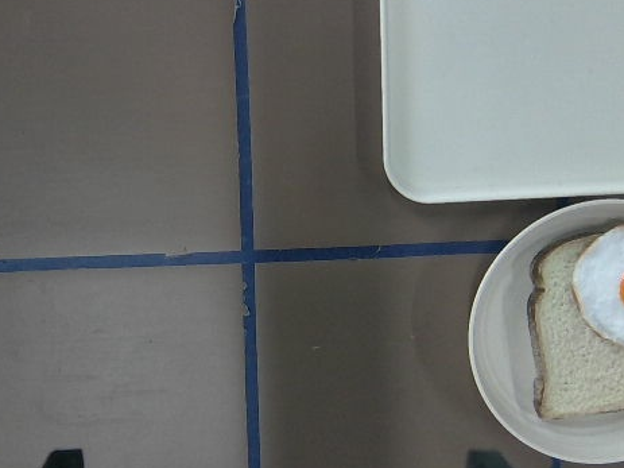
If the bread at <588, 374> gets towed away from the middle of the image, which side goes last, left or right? Left.
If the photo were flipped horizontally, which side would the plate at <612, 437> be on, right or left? Left.
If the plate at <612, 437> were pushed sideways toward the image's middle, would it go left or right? Left.
